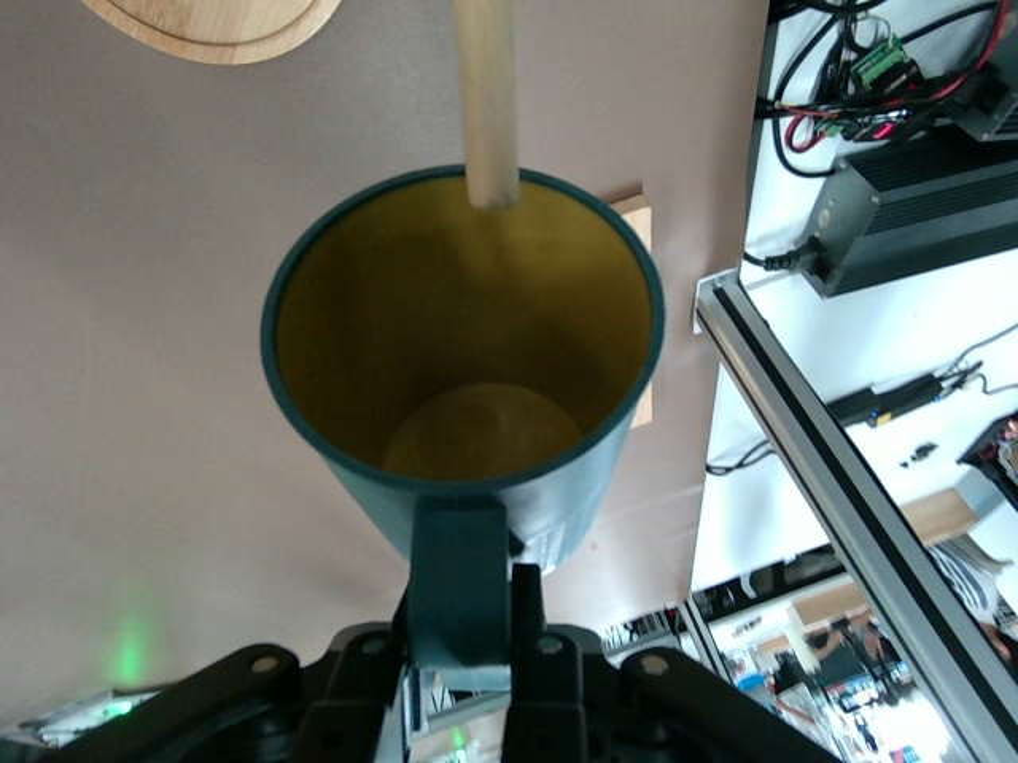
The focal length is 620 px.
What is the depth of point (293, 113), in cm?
34.1
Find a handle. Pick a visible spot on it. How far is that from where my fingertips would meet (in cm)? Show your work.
Where the fingertips would meet: pixel (475, 621), depth ≈ 16.4 cm
Handle: pixel (485, 67), depth ≈ 11.1 cm
Ahead = object depth - fingertip depth = 11.1 - 16.4 = -5.3 cm
Right of the fingertips ≈ 0.5 cm
Down from the fingertips ≈ -12.1 cm
Total distance = √(ahead² + right² + down²) = √((-5.3)² + 0.5² + (-12.1)²) = 13.2 cm
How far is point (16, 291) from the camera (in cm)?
37.6
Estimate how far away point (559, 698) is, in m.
0.096
